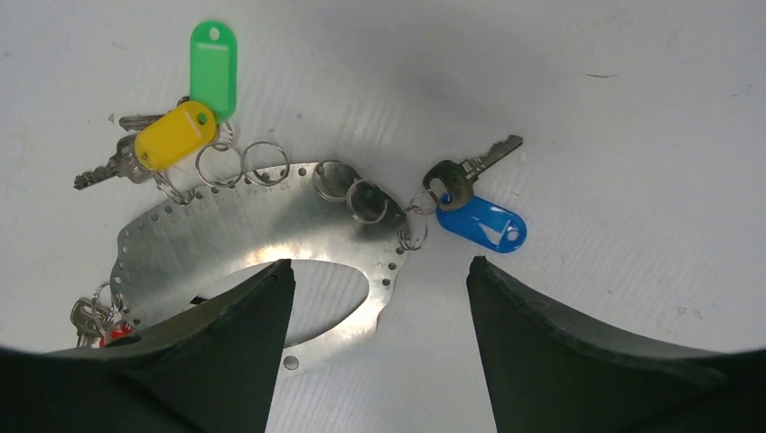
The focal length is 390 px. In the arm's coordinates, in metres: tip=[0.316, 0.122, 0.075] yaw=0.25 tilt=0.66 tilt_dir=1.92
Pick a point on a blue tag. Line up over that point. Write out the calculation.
Blue tag: at (485, 223)
Spot straight below the gripper: (390, 229)
Gap right in the image ≈ 0.049 m
Gap up in the image ≈ 0.004 m
Image right, in the arm's axes = (cos(yaw), sin(yaw)) = (cos(0.25), sin(0.25)) = (0.969, 0.247)
Image up, in the arm's axes = (-sin(yaw), cos(yaw)) = (-0.247, 0.969)
Move = gap right · image right + gap up · image up = 0.049 · (0.969, 0.247) + 0.004 · (-0.247, 0.969) = (0.046, 0.016) m
New position = tip + move = (0.316, 0.122) + (0.046, 0.016) = (0.362, 0.138) m
Length of the move = √(0.046² + 0.016²) = 0.049 m
Lined up before the move (within 0.02 m)? 0.049 ≥ 0.02, so no
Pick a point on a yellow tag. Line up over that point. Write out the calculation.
Yellow tag: at (182, 131)
Spot straight below the gripper: (390, 229)
Gap right in the image ≈ -0.106 m
Gap up in the image ≈ 0.051 m
Image right, in the arm's axes = (cos(yaw), sin(yaw)) = (cos(0.25), sin(0.25)) = (0.969, 0.247)
Image up, in the arm's axes = (-sin(yaw), cos(yaw)) = (-0.247, 0.969)
Move = gap right · image right + gap up · image up = -0.106 · (0.969, 0.247) + 0.051 · (-0.247, 0.969) = (-0.115, 0.023) m
New position = tip + move = (0.316, 0.122) + (-0.115, 0.023) = (0.201, 0.145) m
Length of the move = √((-0.115)² + 0.023²) = 0.117 m
Lined up before the move (within 0.02 m)? 0.117 ≥ 0.02, so no
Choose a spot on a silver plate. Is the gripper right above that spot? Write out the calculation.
Silver plate: at (246, 225)
Spot straight below the gripper: (390, 229)
Gap right in the image ≈ -0.079 m
Gap up in the image ≈ -0.001 m
Image right, in the arm's axes = (cos(yaw), sin(yaw)) = (cos(0.25), sin(0.25)) = (0.969, 0.247)
Image up, in the arm's axes = (-sin(yaw), cos(yaw)) = (-0.247, 0.969)
Move = gap right · image right + gap up · image up = -0.079 · (0.969, 0.247) + (-0.001) · (-0.247, 0.969) = (-0.076, -0.020) m
New position = tip + move = (0.316, 0.122) + (-0.076, -0.020) = (0.240, 0.102) m
Length of the move = √((-0.076)² + (-0.020)²) = 0.079 m
Lined up (within 0.02 m)? 0.079 ≥ 0.02, so no
